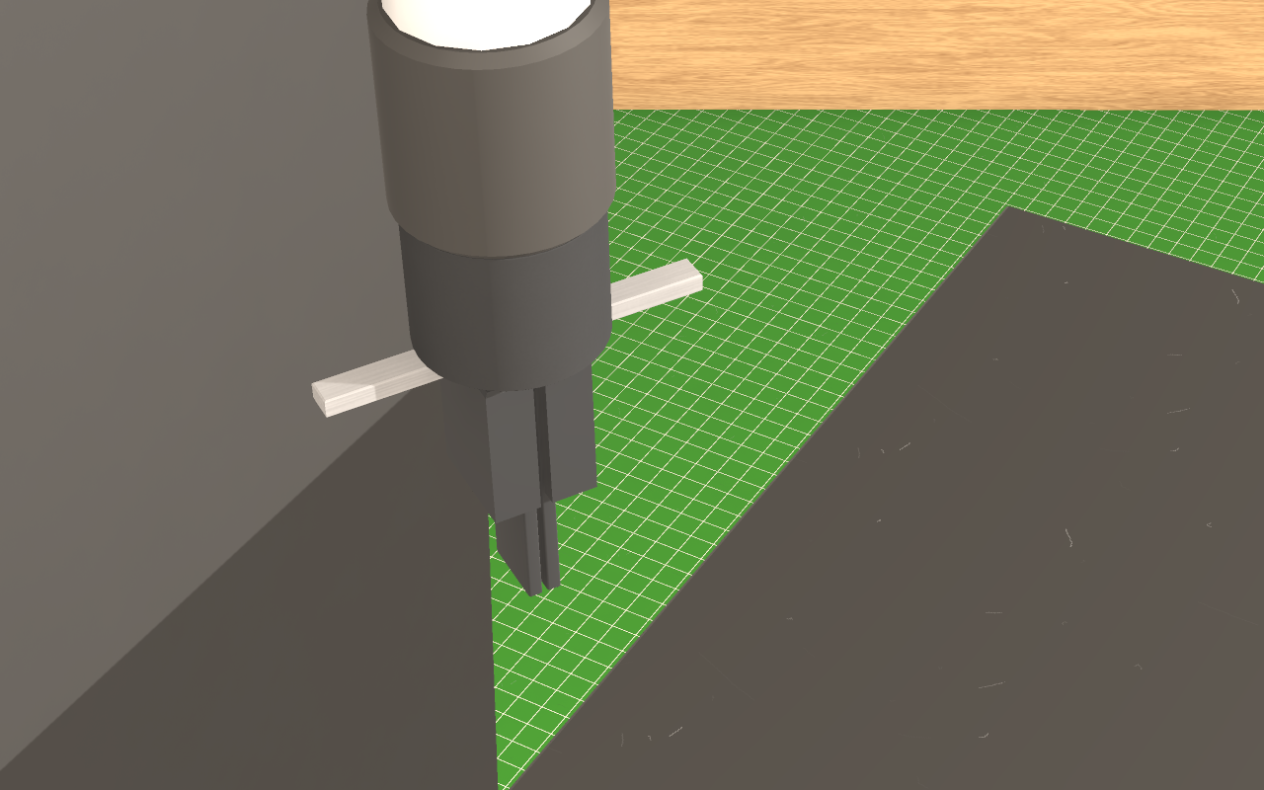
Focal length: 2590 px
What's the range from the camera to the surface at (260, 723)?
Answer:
1.45 m
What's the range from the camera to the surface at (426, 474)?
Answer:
1.53 m
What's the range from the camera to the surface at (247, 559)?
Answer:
1.38 m
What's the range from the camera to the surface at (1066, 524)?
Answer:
1.08 m
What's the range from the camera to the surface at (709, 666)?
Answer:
1.02 m
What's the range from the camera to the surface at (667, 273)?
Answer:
0.74 m
